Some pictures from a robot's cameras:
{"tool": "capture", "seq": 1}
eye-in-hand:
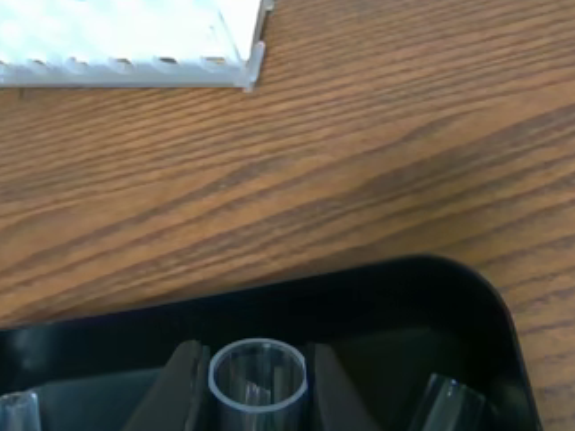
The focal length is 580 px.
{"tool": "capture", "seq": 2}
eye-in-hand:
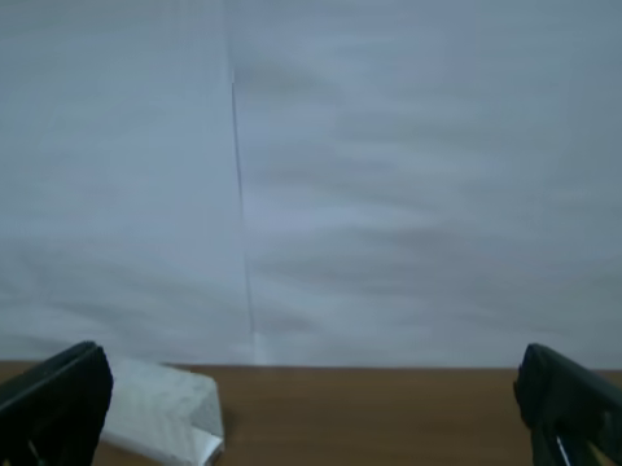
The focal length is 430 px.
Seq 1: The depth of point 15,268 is 24.6 centimeters.
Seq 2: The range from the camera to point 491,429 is 50.7 centimeters.
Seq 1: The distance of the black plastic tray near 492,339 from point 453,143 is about 8.3 centimeters.
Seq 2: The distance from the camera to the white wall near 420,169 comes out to 55.8 centimeters.
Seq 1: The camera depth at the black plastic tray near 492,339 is 16.8 centimeters.
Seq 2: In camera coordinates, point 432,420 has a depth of 53.0 centimeters.
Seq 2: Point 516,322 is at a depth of 59.9 centimeters.
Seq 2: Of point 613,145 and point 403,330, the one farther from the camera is point 403,330.
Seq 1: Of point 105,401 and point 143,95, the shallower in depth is point 105,401.
